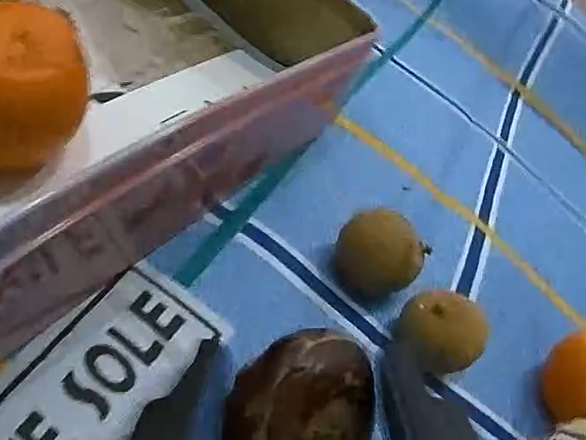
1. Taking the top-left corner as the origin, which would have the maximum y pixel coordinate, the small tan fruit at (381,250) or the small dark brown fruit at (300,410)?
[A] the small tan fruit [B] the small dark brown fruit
[B] the small dark brown fruit
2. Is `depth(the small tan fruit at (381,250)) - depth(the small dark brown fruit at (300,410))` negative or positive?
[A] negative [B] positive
[B] positive
